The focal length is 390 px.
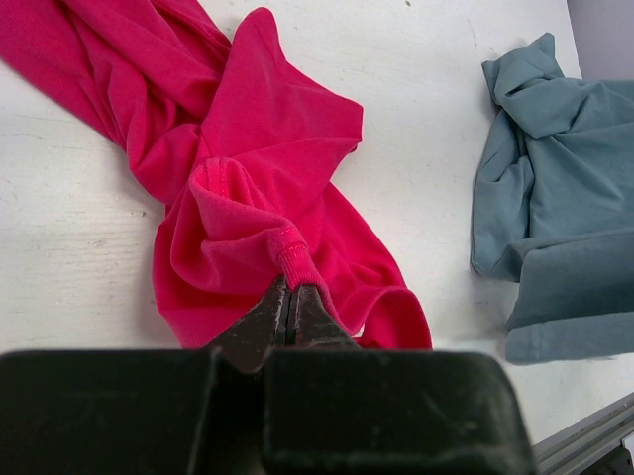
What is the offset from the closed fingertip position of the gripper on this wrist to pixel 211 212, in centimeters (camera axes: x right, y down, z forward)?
(-3.8, -2.9, 2.2)

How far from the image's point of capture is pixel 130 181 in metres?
0.24

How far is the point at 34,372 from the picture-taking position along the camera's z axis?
3.4 centimetres

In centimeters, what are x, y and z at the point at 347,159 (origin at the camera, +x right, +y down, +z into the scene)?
(3.3, -7.1, 33.8)

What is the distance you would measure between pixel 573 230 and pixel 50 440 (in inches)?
20.90

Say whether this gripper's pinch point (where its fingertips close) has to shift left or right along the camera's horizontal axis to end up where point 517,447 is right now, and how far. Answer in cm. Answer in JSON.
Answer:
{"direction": "right", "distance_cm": 2.1}

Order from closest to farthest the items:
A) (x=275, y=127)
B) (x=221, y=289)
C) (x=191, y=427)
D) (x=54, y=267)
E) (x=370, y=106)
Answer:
(x=191, y=427)
(x=221, y=289)
(x=54, y=267)
(x=275, y=127)
(x=370, y=106)

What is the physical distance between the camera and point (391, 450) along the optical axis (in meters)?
0.03

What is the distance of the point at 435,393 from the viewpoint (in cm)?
3.2

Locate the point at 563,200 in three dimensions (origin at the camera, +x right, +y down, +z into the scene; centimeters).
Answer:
(29.7, -4.8, 45.2)

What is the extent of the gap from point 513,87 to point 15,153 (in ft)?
1.55

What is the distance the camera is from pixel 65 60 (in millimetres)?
222

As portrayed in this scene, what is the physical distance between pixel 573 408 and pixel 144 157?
1.735 feet

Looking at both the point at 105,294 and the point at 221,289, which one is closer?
the point at 221,289

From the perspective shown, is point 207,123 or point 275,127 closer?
point 207,123

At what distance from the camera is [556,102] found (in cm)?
44.8

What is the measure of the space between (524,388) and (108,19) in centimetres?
48.8

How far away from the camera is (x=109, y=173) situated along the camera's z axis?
23.8 cm

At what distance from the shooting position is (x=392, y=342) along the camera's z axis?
0.851ft

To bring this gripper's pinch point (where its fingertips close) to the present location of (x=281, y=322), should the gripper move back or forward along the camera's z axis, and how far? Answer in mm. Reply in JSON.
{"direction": "back", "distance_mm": 51}

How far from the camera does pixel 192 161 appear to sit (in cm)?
22.5

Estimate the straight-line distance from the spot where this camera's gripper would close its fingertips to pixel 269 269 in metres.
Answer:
0.02

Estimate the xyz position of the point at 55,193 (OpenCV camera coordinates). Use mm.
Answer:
(-146, -27, 222)

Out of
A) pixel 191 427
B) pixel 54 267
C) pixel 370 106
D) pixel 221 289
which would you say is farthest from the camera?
pixel 370 106

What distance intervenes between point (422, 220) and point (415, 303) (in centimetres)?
14.4

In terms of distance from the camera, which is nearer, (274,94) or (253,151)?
(253,151)

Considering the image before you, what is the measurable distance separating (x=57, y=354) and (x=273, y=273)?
125 mm
